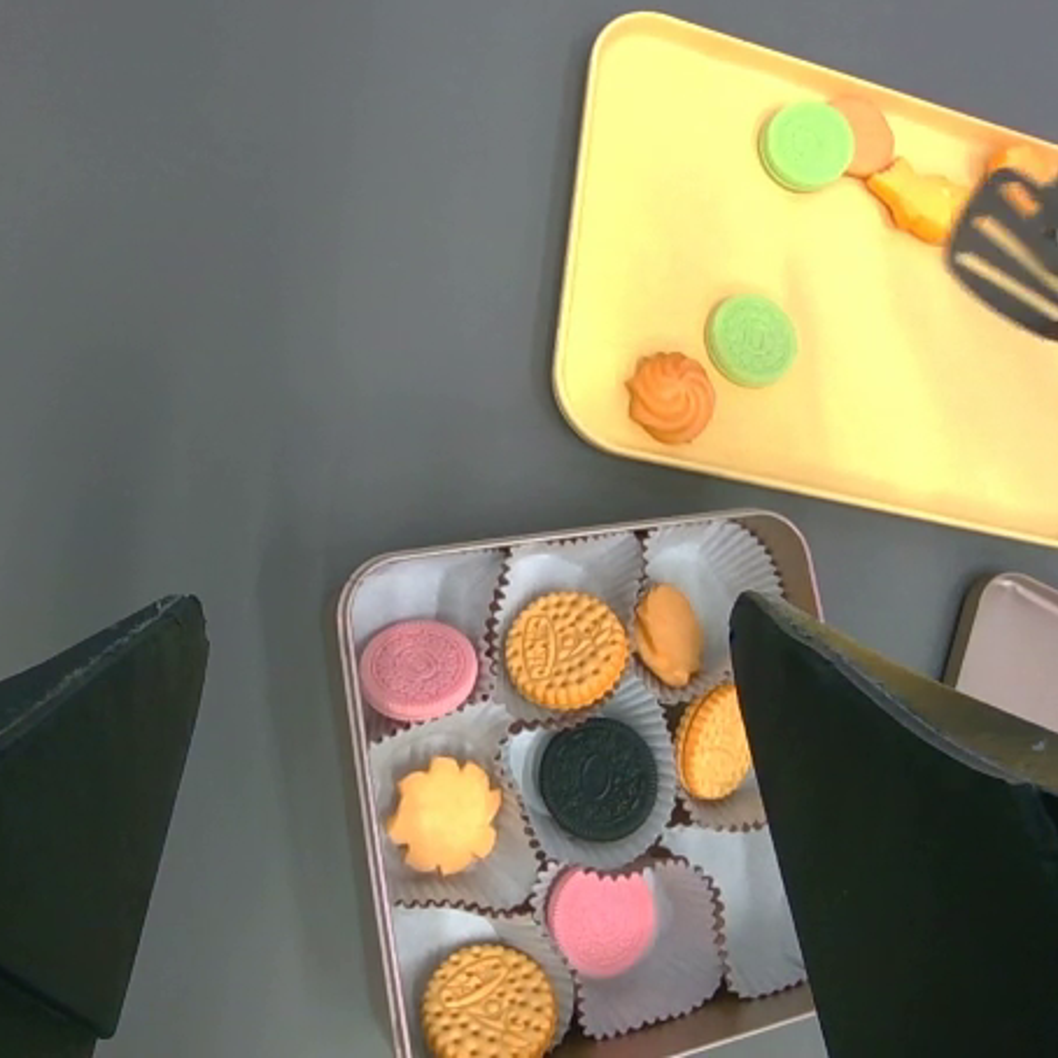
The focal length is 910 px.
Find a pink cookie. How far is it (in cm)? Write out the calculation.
Pixel: (600, 917)
Endpoints: (548, 924), (656, 924)
Size in pixels = 656 - 548 = 108 px
True size: about 4.2 cm
Depth = focal length * true size / size in pixels = 910 * 4.2 / 108 = 35.4 cm
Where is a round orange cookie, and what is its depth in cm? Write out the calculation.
Pixel: (569, 644)
Endpoints: (506, 651), (628, 651)
Size in pixels = 628 - 506 = 122 px
True size: about 4.6 cm
Depth = focal length * true size / size in pixels = 910 * 4.6 / 122 = 34.3 cm
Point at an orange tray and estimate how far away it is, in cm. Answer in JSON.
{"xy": [921, 406], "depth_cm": 44.6}
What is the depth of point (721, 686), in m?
0.37
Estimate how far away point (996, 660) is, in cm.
43.1
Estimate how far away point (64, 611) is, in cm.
33.4
